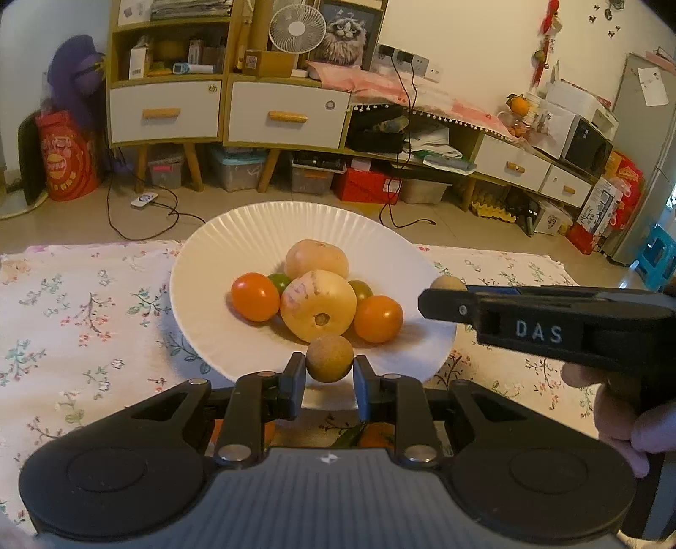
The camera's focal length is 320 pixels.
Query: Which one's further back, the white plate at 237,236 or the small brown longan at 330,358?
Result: The white plate.
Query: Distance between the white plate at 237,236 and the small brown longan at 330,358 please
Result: ~15.5 centimeters.
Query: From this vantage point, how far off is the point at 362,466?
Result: ~5.5 centimeters.
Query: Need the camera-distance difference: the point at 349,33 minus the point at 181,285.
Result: ~68.7 centimeters.
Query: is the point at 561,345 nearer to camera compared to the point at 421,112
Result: Yes.
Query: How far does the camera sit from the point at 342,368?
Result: ~14.7 centimeters.
